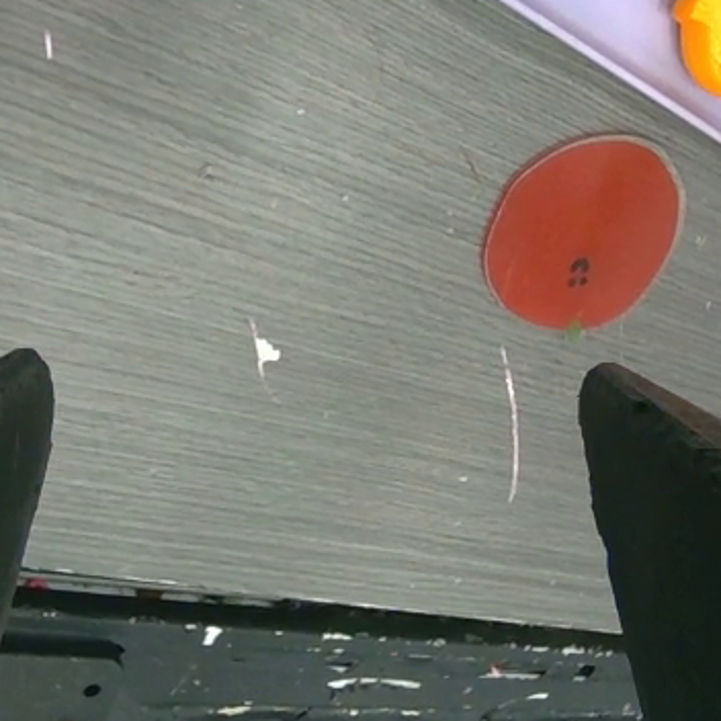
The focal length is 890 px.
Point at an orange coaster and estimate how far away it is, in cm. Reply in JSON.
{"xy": [588, 214], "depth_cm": 32.9}
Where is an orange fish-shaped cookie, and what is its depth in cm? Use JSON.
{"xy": [719, 3], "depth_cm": 28.9}
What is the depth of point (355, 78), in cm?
27.3
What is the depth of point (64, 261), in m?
0.262
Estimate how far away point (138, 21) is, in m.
0.242
